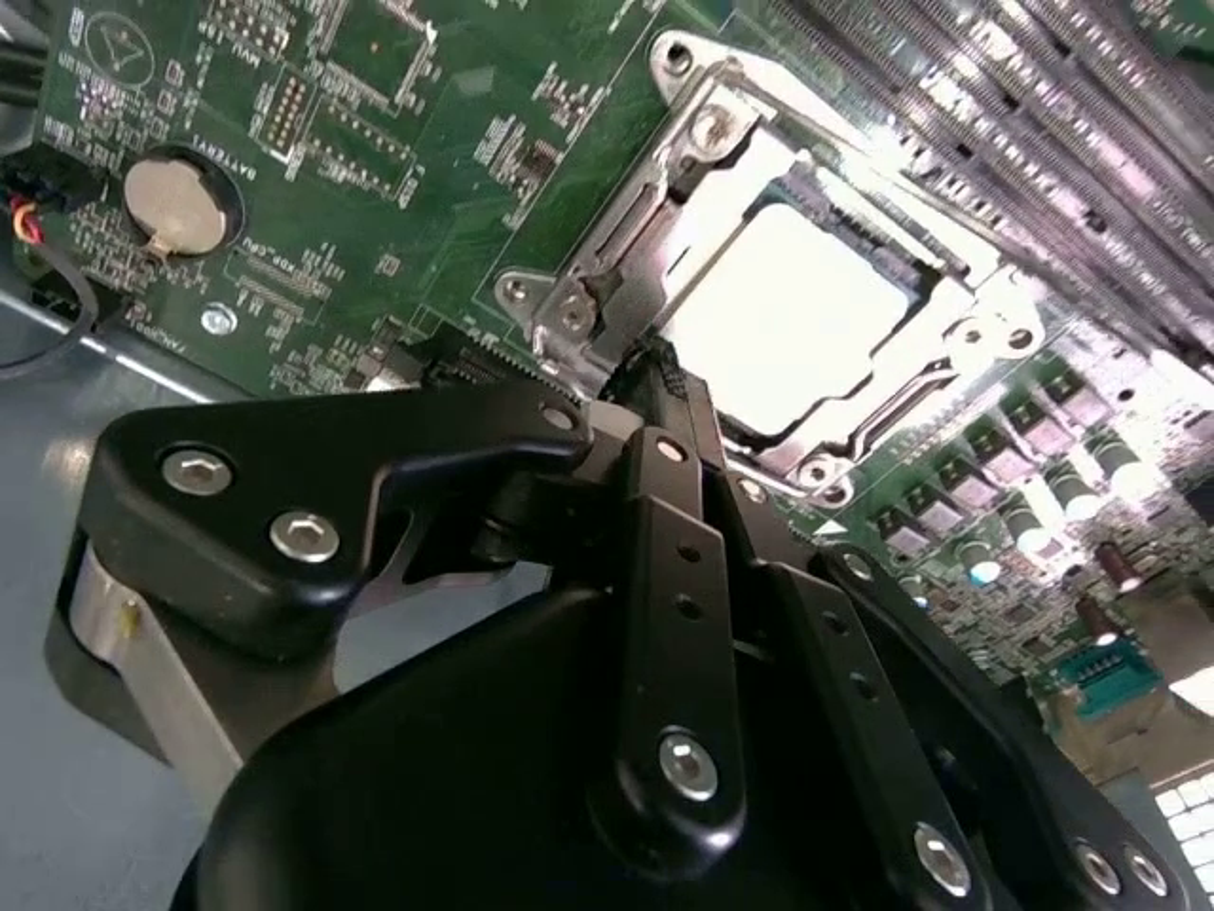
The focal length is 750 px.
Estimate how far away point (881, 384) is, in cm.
16.5
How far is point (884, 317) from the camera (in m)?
0.155
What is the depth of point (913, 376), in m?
0.164
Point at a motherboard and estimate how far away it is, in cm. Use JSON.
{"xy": [348, 181], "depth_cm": 15.1}
